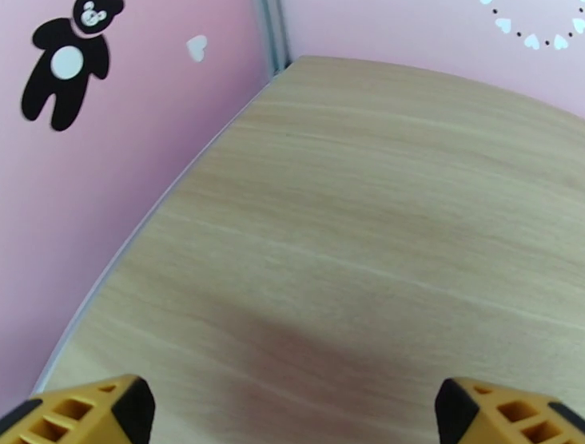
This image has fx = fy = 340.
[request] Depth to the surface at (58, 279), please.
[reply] Around 25 cm.
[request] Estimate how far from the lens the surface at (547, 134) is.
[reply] Around 29 cm.
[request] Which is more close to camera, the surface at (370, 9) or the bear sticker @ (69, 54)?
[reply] The bear sticker @ (69, 54).
